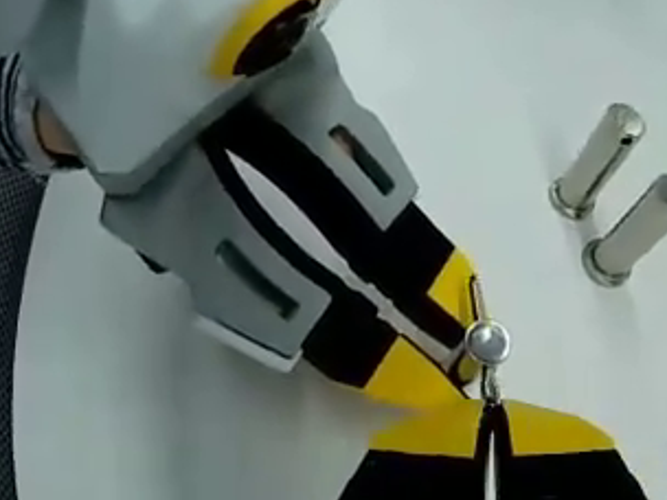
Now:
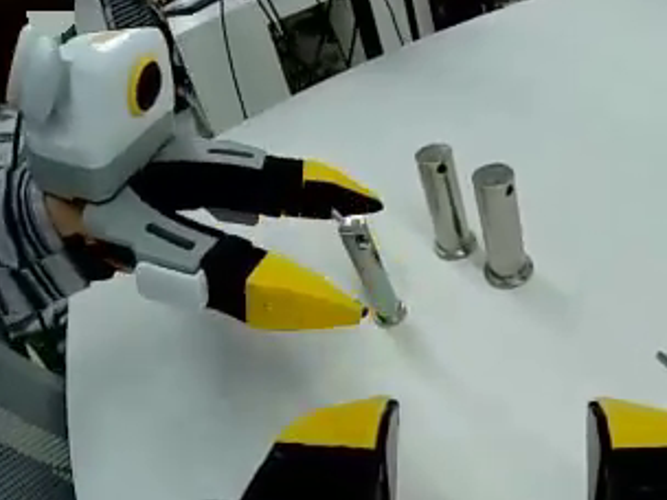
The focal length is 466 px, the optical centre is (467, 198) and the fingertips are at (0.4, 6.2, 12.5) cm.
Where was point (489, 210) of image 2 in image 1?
[640, 214]
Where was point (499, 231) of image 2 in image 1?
[630, 235]
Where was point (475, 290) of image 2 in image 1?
[569, 261]
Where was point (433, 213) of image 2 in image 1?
[580, 160]
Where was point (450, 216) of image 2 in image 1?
[594, 176]
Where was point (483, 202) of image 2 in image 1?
[643, 204]
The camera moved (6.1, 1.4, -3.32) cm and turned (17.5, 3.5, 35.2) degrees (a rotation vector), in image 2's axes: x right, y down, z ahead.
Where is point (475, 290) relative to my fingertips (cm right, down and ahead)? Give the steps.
Match in image 1: (569, 261)
Lens distortion: small
Corrected for the turn = (569, 261) rotated by (-17.5, -3.5, -35.2) degrees = (610, 337)
Parallax in x = 610 - 475 = 135 px
Pixels from centre = 610 - 467 = 143 px
Depth = (focal length × move right - pixels from centre × move ahead) / parallax = (466 × 6.1 - 143 × (-3.32)) / 135 = (2842.6 - (-474.76)) / 135 = 3317.36 / 135 = 24.6 cm
Right of the camera = (x - centre x) × depth / focal length = (475 - 467) × 24.6 / 466 = 0.4 cm
Down from the camera = (y - centre y) × depth / focal length = (290 - 198) × 24.6 / 466 = 4.9 cm
Offset = (right, down, depth) - fingertips = (0.4, 4.9, 24.6) - (0.4, 6.2, 12.5) = (0.0, -1.3, 12.1) cm
Between the fingers? no
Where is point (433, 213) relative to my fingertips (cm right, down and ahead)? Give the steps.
Match in image 1: (580, 160)
Lens distortion: small
Corrected for the turn = (580, 160) rotated by (-17.5, -3.5, -35.2) degrees = (552, 245)
Parallax in x = 552 - 433 = 119 px
Pixels from centre = 552 - 467 = 85 px
Depth = (focal length × move right - pixels from centre × move ahead) / parallax = (466 × 6.1 - 85 × (-3.32)) / 119 = (2842.6 - (-282.2)) / 119 = 3124.8 / 119 = 26.3 cm
Right of the camera = (x - centre x) × depth / focal length = (433 - 467) × 26.3 / 466 = -1.9 cm
Down from the camera = (y - centre y) × depth / focal length = (213 - 198) × 26.3 / 466 = 0.8 cm
Offset = (right, down, depth) - fingertips = (-1.9, 0.8, 26.3) - (0.4, 6.2, 12.5) = (-2.3, -5.4, 13.8) cm
Between the fingers? no
